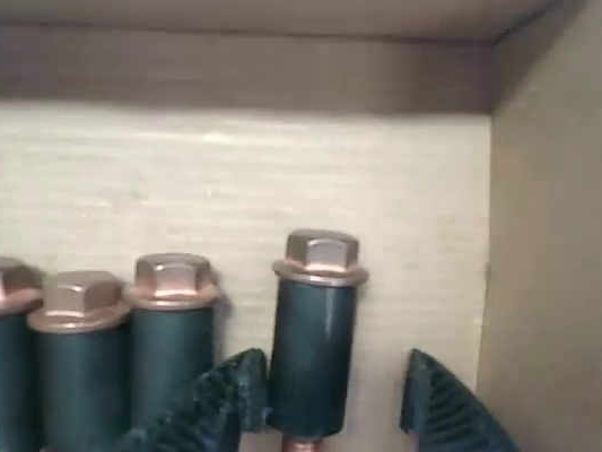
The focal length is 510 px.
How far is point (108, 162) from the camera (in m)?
0.12
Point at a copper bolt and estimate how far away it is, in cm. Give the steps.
Location: (173, 281)
Edge pixels: (134, 281), (214, 281)
Size in pixels = 214 − 134 = 80 px
Physical size ≈ 1.7 cm
Depth = focal length × physical size ÷ size in pixels = 510 × 1.7 ÷ 80 = 10.8 cm
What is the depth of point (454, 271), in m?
0.13
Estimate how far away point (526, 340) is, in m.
0.11
